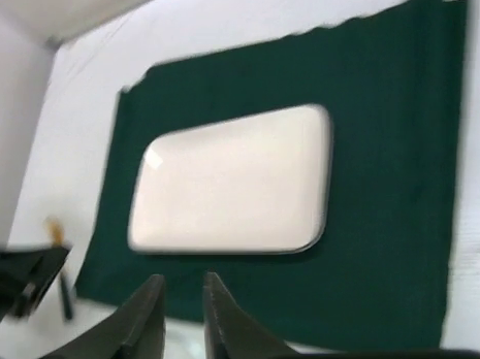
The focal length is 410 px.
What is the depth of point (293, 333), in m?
0.385
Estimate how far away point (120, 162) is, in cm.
61.1
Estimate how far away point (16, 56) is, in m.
0.864
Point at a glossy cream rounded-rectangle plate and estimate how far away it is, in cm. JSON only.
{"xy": [235, 185], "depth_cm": 46.9}
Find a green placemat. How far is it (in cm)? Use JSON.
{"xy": [366, 290], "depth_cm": 35.7}
